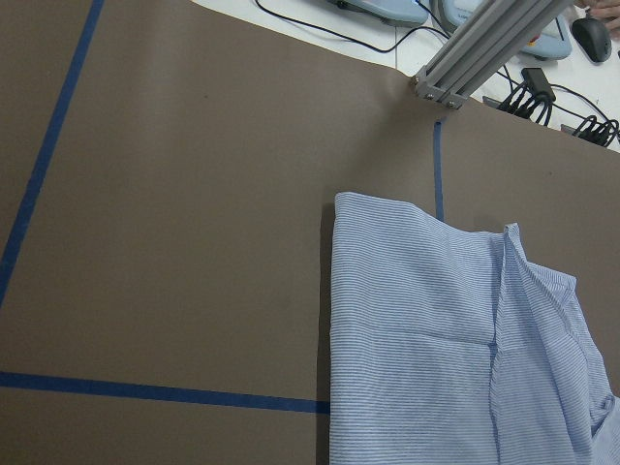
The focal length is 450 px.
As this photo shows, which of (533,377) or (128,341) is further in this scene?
(533,377)

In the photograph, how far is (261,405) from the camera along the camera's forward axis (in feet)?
1.22

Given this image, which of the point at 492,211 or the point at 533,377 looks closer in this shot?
the point at 533,377

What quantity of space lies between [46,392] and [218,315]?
135 millimetres

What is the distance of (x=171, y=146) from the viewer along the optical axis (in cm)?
42.3

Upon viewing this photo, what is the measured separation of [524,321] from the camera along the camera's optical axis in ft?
1.60

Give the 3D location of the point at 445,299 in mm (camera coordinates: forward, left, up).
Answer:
(462, -138, -66)

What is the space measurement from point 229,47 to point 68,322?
0.32 metres

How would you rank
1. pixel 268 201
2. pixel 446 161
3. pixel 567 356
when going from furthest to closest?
pixel 446 161 → pixel 567 356 → pixel 268 201

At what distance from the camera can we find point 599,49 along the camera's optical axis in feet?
3.17

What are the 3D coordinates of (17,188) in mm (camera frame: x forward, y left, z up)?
(361, 235, 38)

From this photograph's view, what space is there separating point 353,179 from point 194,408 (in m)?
0.28

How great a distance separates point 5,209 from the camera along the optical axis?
13.85 inches

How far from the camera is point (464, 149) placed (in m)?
0.57

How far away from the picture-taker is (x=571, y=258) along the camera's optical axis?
57.2cm

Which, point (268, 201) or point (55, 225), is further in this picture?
point (268, 201)

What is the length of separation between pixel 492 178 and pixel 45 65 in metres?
0.50

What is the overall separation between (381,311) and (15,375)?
301mm

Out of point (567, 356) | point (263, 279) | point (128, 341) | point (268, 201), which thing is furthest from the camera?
point (567, 356)

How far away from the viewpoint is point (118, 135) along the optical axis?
0.41m

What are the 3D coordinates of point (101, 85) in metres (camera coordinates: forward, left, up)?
(0.417, 0.194, 0.139)

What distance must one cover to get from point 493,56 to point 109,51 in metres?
0.40

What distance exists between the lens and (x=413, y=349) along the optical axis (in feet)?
1.42
